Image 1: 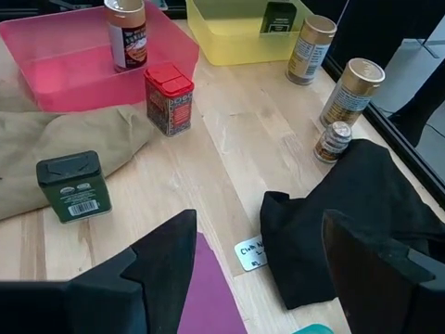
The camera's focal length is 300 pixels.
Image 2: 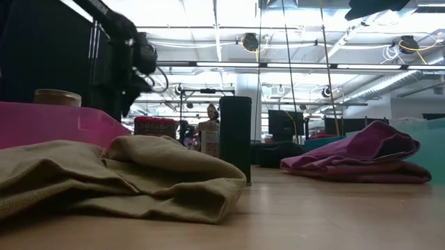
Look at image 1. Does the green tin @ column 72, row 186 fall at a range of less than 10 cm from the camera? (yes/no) No
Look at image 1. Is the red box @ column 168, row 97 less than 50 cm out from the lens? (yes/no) Yes
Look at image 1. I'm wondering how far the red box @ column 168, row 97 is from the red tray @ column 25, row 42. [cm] 28.2 cm
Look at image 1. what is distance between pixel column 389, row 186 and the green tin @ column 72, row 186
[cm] 40.0 cm
